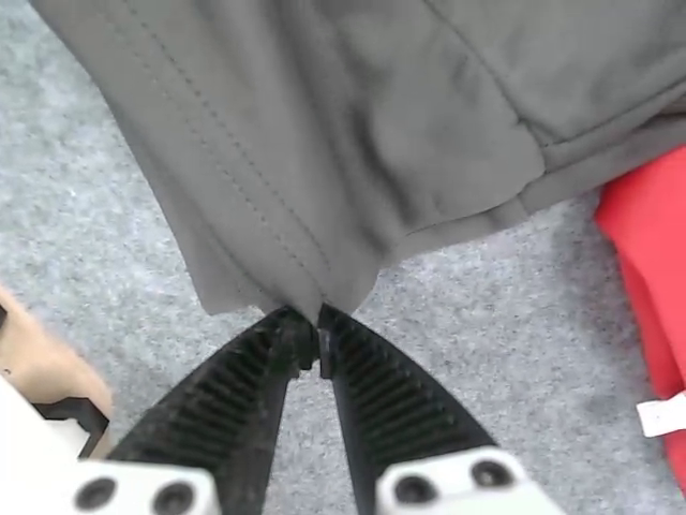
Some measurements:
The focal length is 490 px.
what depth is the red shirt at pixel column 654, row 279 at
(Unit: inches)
4.9in.
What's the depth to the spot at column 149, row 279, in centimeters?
15.1cm.
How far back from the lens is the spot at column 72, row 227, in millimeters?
143mm.
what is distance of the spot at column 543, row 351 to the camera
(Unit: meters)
0.170m.
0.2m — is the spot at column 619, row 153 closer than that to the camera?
Yes.
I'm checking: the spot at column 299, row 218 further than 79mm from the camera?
Yes.
